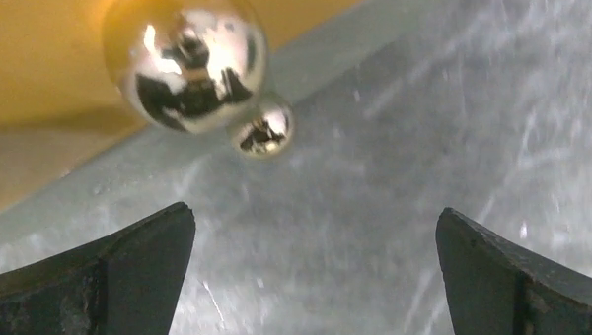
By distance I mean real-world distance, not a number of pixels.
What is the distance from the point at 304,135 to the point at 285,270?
6.8 centimetres

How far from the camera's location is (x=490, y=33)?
0.207 meters

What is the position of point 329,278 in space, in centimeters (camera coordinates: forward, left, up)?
(21.4, -1.7, -5.6)

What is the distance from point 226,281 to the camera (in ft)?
0.706

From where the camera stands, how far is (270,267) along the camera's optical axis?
8.44 inches

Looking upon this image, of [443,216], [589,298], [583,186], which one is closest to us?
[589,298]

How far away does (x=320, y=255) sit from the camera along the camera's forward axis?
0.701 ft

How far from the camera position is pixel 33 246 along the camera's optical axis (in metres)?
0.217

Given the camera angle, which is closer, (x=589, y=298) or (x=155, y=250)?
(x=589, y=298)

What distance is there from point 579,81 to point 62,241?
0.272 metres

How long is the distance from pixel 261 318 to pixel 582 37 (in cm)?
21.8

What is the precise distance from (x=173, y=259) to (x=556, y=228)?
18.9 cm

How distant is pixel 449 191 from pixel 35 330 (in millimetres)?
183

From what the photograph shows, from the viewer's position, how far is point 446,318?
0.213 metres

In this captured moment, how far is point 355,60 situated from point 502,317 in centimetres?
14.8

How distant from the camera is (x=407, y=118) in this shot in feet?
0.688

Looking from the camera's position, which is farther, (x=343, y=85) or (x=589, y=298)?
(x=343, y=85)

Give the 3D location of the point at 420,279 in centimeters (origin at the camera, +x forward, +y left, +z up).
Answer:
(21.3, -6.4, -5.7)

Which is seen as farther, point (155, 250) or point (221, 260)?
point (221, 260)

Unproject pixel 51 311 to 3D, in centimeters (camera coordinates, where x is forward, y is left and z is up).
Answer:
(7.8, 4.2, -2.5)

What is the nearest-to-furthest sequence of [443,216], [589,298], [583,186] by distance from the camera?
[589,298], [443,216], [583,186]

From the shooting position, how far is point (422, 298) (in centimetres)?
21.3

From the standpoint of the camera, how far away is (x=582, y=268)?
0.690 ft
